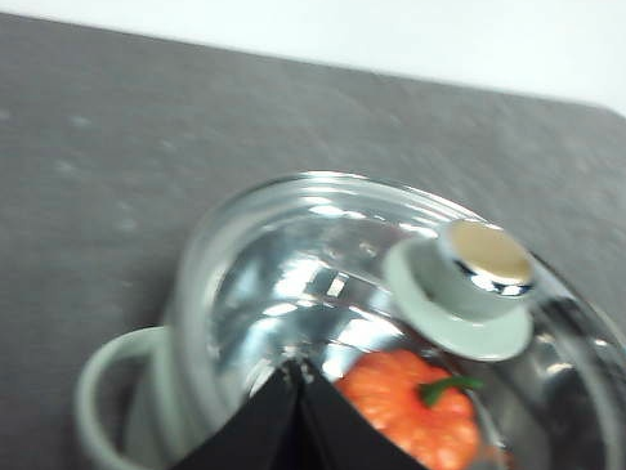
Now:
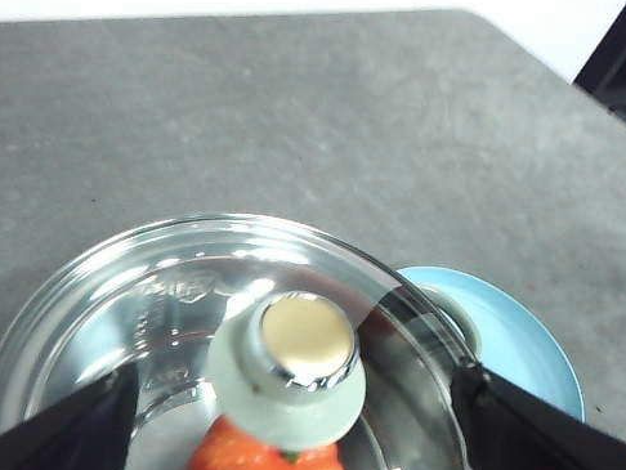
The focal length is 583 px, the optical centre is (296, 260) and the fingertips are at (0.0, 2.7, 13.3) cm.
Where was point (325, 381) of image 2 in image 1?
[501, 288]
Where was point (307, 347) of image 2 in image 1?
[487, 260]
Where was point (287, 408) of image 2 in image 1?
[454, 318]
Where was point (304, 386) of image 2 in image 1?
[481, 288]
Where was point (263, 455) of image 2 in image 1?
[403, 391]
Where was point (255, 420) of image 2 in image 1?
[427, 319]
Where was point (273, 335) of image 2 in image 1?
[457, 244]
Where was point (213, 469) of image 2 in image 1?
[357, 390]
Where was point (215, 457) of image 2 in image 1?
[360, 382]
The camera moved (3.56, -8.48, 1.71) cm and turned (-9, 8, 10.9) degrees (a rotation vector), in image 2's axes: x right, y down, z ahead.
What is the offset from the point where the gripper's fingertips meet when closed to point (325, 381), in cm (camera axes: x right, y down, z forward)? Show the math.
Match in image 1: (501, 288)
Lens distortion: small
Corrected for the turn = (501, 288) rotated by (9, -8, -10.9) degrees = (408, 167)
Shift in y = 167 - 381 = -214 px
Pixels from centre = 167 - 260 = -93 px
Depth = (focal length * move down - pixels from centre * move ahead) / shift = (583 * (-8.48) - (-93) * 1.71) / (-214) = (-4943.84 - (-159.03)) / (-214) = -4784.81 / (-214) = 22.4 cm
Right of the camera = (x - centre x) * depth / focal length = (325 - 296) * 22.4 / 583 = 1.1 cm
Down from the camera = (y - centre y) * depth / focal length = (381 - 260) * 22.4 / 583 = 4.6 cm
From the fingertips = (right, down, depth) - fingertips = (1.1, 4.6, 22.4) - (0.0, 2.7, 13.3) = (1.1, 1.9, 9.1) cm
Is that point where the fingertips would close? no
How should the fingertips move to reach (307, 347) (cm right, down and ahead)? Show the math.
Match in image 1: (487, 260)
Lens distortion: small
Corrected for the turn = (487, 260) rotated by (9, -8, -10.9) degrees = (391, 142)
Shift in y = 142 - 347 = -205 px
Pixels from centre = 142 - 260 = -118 px
Depth = (focal length * move down - pixels from centre * move ahead) / shift = (583 * (-8.48) - (-118) * 1.71) / (-205) = (-4943.84 - (-201.78)) / (-205) = -4742.06 / (-205) = 23.1 cm
Right of the camera = (x - centre x) * depth / focal length = (307 - 296) * 23.1 / 583 = 0.4 cm
Down from the camera = (y - centre y) * depth / focal length = (347 - 260) * 23.1 / 583 = 3.4 cm
From the fingertips = (right, down, depth) - fingertips = (0.4, 3.4, 23.1) - (0.0, 2.7, 13.3) = (0.4, 0.7, 9.8) cm
Is that point where the fingertips would close? no
